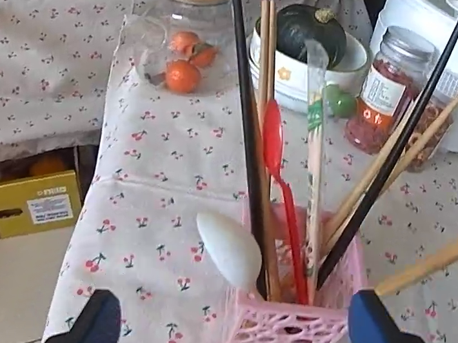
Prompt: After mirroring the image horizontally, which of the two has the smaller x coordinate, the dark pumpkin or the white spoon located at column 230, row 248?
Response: the dark pumpkin

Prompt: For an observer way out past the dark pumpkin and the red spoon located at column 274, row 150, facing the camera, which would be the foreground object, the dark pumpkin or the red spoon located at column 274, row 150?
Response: the dark pumpkin

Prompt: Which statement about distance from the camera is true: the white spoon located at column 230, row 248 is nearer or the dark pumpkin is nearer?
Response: the white spoon is nearer

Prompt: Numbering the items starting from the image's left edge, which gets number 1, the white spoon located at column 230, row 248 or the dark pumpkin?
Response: the white spoon

